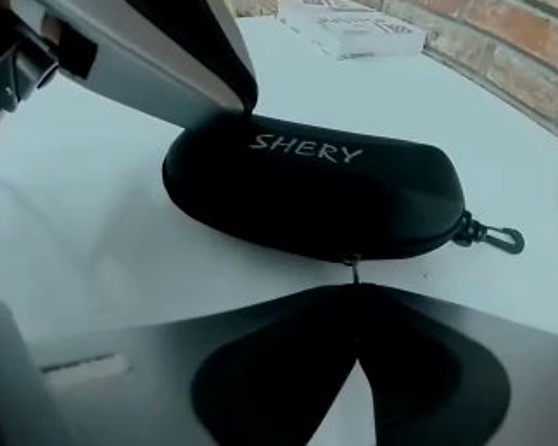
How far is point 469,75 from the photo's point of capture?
0.260m

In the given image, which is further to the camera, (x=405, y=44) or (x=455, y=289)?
(x=405, y=44)

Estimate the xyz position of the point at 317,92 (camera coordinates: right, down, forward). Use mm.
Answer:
(34, -134, 247)

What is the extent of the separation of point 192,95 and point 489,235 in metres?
0.184

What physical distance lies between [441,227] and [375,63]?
0.284m

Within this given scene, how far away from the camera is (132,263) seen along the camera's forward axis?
154 millimetres

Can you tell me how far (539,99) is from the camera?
18.2 centimetres

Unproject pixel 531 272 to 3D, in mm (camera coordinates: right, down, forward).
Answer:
(150, 41, 116)

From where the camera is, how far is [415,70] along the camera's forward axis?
275 millimetres

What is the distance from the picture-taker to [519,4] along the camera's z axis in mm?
145

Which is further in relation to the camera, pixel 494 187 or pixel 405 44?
pixel 405 44

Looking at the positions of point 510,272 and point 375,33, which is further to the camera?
point 375,33

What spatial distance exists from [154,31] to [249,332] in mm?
106

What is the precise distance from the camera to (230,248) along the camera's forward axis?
154mm

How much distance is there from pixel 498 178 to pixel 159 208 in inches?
9.99

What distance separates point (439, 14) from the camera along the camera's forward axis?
0.252 metres

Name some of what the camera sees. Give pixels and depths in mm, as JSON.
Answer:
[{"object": "case", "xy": [320, 185], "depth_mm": 116}]

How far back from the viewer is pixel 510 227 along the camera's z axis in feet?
0.443
